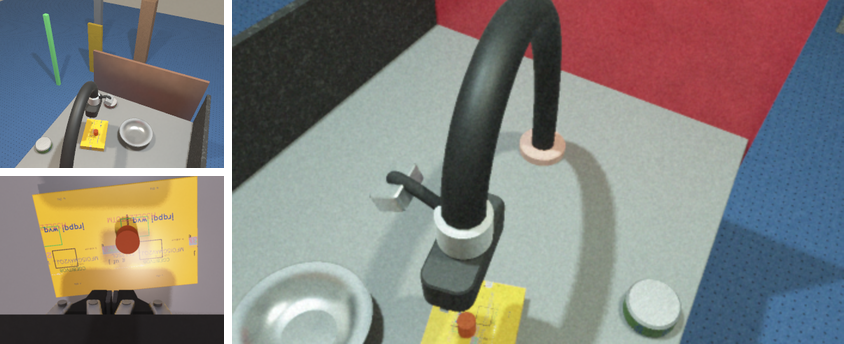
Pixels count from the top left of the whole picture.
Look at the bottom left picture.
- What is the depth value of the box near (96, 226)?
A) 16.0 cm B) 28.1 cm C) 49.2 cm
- B
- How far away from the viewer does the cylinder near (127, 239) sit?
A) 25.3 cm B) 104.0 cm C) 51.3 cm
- A
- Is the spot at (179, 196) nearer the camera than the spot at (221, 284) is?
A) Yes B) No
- A
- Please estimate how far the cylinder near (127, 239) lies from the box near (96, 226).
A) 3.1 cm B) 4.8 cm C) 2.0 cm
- B
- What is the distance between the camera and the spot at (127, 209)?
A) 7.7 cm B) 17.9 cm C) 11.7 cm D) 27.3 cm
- D
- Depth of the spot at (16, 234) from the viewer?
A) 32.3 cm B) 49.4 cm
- A
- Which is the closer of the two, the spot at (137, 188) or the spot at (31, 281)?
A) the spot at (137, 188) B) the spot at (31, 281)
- A
